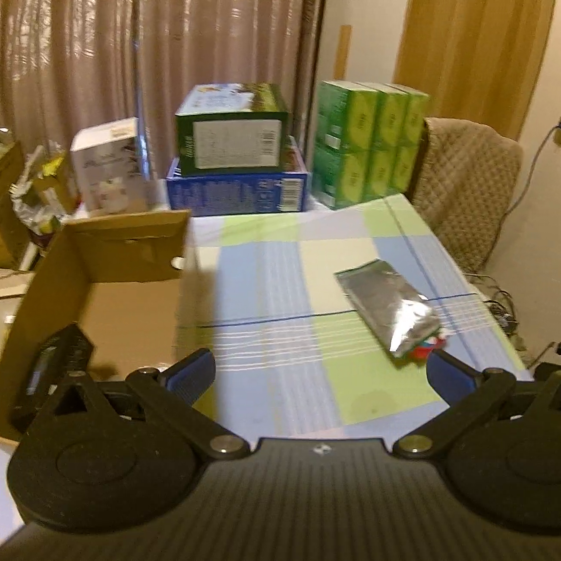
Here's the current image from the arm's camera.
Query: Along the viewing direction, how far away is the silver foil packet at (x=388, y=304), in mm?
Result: 440 mm
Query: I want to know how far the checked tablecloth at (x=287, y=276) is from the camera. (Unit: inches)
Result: 20.8 in
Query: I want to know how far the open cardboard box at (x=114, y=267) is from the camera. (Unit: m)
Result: 0.436 m
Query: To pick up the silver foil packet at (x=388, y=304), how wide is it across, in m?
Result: 0.085 m
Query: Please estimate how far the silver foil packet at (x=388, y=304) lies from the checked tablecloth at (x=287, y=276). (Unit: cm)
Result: 17.6 cm
